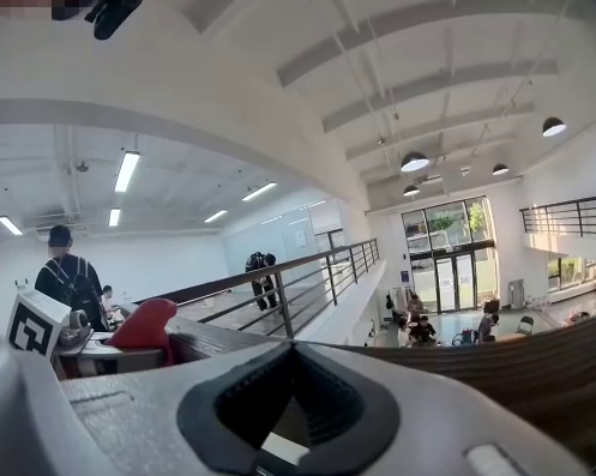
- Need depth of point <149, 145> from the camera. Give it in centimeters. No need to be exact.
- Approx. 262 centimeters
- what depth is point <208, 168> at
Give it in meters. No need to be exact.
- Approx. 4.10 meters
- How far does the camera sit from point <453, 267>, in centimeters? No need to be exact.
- Approx. 556 centimeters
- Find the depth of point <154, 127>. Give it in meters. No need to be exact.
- Approx. 0.95 meters
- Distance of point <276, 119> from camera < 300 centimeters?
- Yes
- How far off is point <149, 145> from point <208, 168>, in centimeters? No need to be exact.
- Approx. 157 centimeters
